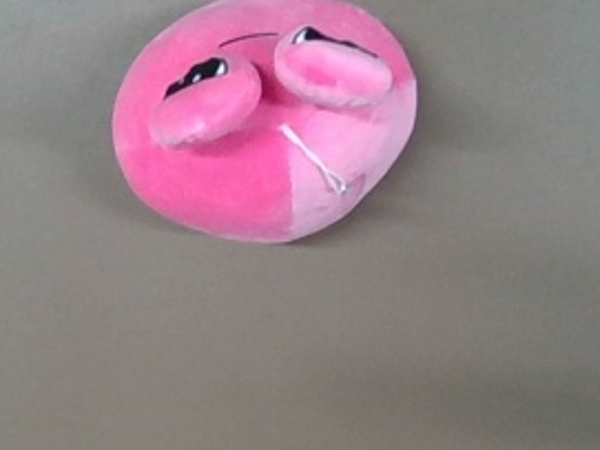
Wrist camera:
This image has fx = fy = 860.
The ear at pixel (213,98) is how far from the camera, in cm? Maybe 42.3 centimeters.
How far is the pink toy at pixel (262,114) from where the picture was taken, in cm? The depth is 45.2 centimeters.
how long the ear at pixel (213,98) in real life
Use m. Roughly 0.060 meters.
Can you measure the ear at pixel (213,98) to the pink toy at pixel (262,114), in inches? Looks like 1.5 inches.
